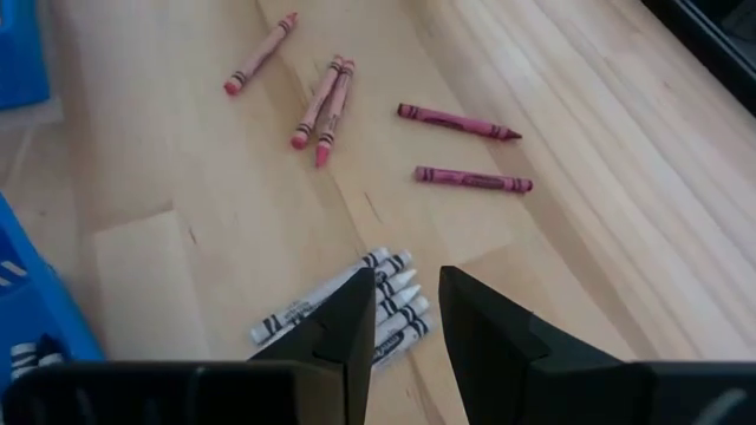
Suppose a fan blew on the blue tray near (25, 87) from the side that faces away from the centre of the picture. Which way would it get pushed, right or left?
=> right
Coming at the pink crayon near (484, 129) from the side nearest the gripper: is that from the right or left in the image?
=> left
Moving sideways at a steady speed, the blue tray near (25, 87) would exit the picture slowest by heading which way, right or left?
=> right
